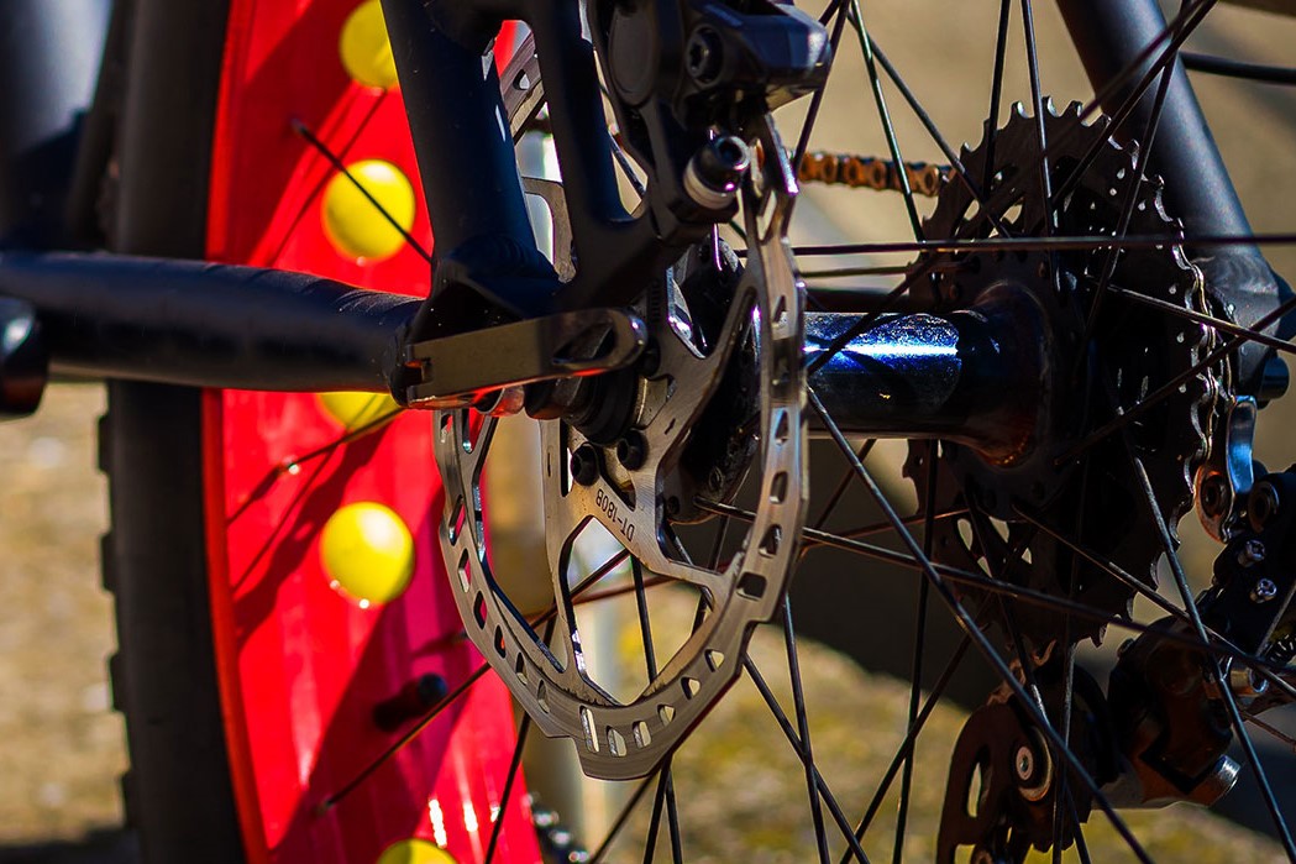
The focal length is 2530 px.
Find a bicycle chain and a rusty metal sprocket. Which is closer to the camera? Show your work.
Bicycle chain: at (870, 173), depth ≈ 88.9 cm
Rusty metal sprocket: at (1080, 396), depth ≈ 71.2 cm
Depths: 71.2 < 88.9
Answer: rusty metal sprocket
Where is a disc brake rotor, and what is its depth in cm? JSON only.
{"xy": [643, 503], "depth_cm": 65.3}
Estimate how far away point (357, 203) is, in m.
0.910
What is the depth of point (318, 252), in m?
0.929
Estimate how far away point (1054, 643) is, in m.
0.733
